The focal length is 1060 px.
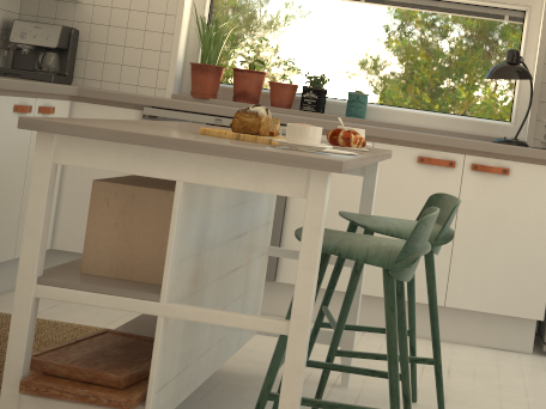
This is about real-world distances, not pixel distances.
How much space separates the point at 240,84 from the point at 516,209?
1605 mm

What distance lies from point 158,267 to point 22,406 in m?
0.46

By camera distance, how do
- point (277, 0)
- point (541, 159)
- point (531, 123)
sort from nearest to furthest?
point (541, 159), point (531, 123), point (277, 0)

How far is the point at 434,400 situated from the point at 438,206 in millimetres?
742

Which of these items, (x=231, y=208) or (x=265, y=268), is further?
(x=265, y=268)

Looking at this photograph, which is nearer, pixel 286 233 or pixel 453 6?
pixel 286 233

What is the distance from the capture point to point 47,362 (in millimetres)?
2761

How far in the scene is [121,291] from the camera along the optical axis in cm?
267

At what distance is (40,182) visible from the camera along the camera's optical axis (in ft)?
8.79

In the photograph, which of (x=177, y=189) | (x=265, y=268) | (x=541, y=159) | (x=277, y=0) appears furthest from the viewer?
(x=277, y=0)

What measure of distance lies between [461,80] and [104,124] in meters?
3.03

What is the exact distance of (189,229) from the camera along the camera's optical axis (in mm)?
2769

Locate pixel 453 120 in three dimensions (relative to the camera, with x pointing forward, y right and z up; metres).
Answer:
(5.42, 0.93, 0.43)

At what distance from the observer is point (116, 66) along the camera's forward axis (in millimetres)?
5596

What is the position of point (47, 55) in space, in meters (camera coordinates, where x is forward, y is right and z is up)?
(5.40, -1.11, 0.74)

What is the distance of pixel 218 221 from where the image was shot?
3066 mm

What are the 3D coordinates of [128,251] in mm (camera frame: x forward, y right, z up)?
(2794, -362, -117)

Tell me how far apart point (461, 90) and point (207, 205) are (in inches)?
112

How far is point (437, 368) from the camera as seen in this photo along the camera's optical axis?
3.30 meters

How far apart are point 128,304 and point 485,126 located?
3.14 metres

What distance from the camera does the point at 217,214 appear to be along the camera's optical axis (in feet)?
9.97

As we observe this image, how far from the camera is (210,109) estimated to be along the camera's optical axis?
491 centimetres

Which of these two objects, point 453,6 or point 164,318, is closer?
point 164,318
